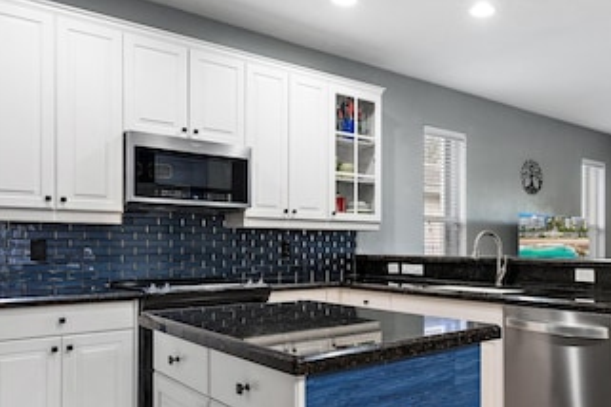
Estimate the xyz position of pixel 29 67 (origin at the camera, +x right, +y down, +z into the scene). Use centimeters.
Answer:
(-140, -69, 342)

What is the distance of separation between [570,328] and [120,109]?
9.10 feet

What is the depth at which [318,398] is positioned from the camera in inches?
52.9

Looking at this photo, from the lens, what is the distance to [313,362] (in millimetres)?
1310

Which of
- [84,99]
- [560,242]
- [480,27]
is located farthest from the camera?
[560,242]

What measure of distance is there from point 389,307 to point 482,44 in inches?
92.3

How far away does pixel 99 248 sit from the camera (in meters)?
3.81

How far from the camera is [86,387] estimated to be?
3218 millimetres

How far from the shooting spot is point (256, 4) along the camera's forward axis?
4.12m

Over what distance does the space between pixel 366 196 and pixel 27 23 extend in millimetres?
2484

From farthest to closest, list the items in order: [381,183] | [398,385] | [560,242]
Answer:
[560,242], [381,183], [398,385]

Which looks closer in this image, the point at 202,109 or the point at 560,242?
the point at 202,109

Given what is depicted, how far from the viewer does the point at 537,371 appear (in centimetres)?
267

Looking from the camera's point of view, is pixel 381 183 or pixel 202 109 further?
pixel 381 183

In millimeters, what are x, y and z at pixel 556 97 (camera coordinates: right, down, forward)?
(2766, -1166, 6096)

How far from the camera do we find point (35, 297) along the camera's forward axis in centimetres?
323

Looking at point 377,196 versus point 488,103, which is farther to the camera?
point 488,103

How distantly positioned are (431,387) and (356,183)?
317 centimetres

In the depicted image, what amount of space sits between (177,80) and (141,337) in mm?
1582

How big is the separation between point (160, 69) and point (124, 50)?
0.22 meters

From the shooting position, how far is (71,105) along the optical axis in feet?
11.6

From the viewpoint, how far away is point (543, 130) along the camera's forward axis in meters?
6.85

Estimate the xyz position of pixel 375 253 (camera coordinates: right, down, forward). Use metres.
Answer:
(0.64, 0.45, 5.08)
